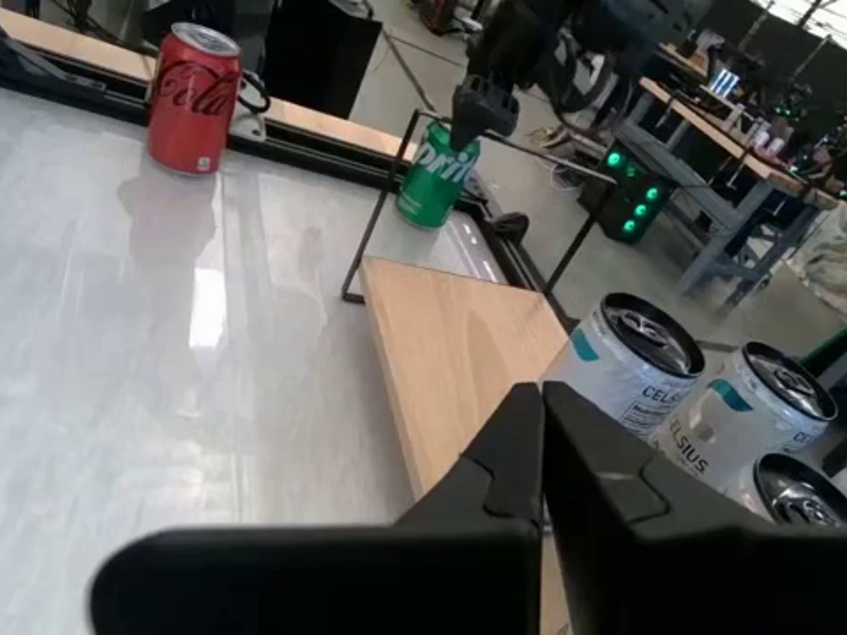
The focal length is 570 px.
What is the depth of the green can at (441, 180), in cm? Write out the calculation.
True span ~ 6.1 cm
Edge pixels: (411, 166), (461, 189)
Span in the image = sqrt((461 - 411)**2 + (189 - 166)**2) = 55 px
Distance from the camera = focal length * true span / span in the image = 570 * 6.1 / 55 = 63.2 cm
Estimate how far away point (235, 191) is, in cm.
56.8
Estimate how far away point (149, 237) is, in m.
0.459
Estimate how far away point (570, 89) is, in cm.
52.7
